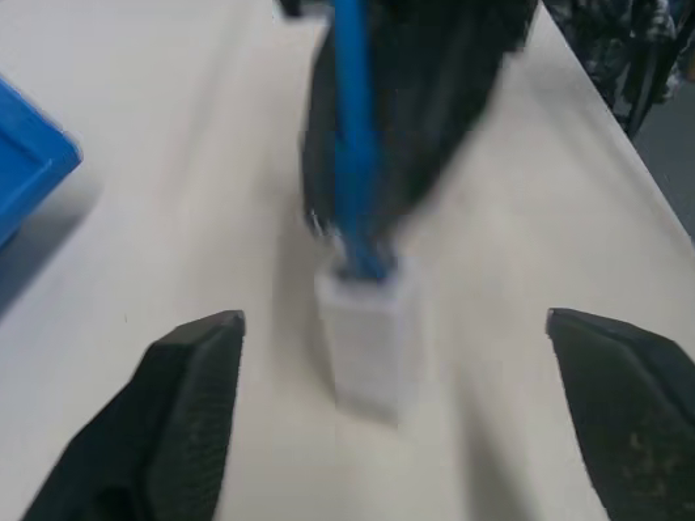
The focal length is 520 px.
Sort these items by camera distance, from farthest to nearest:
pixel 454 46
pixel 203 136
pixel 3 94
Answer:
pixel 203 136 > pixel 3 94 > pixel 454 46

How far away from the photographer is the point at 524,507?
117mm

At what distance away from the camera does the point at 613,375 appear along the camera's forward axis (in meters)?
0.08

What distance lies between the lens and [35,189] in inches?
6.31

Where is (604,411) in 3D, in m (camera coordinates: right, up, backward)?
(0.040, -0.024, -0.079)

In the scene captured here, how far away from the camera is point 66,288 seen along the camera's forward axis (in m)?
0.17

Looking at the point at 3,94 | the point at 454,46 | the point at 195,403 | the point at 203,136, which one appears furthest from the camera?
the point at 203,136

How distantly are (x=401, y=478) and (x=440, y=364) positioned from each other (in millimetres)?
35

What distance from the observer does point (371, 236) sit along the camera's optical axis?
3.79 inches

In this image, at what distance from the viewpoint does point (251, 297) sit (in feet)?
0.54

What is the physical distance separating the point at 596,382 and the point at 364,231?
0.05 m

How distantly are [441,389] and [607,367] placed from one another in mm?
65

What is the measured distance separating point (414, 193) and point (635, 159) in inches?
7.17

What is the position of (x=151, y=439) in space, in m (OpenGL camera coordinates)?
(-0.024, -0.022, -0.062)

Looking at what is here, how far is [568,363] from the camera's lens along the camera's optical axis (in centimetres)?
9.4

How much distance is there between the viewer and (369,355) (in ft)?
0.38

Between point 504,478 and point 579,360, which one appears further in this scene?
point 504,478

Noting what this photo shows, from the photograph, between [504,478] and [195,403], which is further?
[504,478]

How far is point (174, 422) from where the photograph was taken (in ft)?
0.21

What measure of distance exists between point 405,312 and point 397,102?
0.04m

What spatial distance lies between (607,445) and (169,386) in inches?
2.59

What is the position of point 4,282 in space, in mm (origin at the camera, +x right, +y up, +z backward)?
(-116, -7, -175)

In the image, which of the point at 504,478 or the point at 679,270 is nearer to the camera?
the point at 504,478
